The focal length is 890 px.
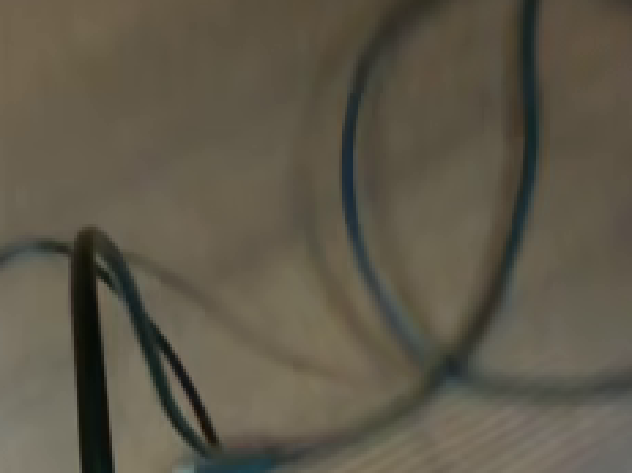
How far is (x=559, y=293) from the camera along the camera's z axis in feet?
1.035

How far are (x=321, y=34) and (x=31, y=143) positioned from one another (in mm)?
111

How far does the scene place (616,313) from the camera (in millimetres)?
316

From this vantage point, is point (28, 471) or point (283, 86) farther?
point (283, 86)

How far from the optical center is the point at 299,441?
0.976ft

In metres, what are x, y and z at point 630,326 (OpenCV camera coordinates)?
(0.098, 0.029, 0.316)

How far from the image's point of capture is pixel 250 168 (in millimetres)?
313

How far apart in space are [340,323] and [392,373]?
0.023 metres

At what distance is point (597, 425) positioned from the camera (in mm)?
309

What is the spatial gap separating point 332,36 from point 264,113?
0.037 meters

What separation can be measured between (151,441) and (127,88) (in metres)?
0.125

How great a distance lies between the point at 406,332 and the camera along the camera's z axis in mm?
308

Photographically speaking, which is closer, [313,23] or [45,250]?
[45,250]

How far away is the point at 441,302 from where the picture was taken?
311mm

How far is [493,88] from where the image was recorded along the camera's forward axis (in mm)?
327

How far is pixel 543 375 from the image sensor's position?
0.310 m

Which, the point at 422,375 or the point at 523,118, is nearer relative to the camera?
the point at 422,375

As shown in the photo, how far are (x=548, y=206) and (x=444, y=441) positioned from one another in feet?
0.282

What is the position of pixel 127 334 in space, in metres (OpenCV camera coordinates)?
(-0.064, 0.034, 0.298)

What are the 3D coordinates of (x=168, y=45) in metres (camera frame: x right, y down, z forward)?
(-0.054, -0.070, 0.319)

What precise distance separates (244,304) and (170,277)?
0.027 m
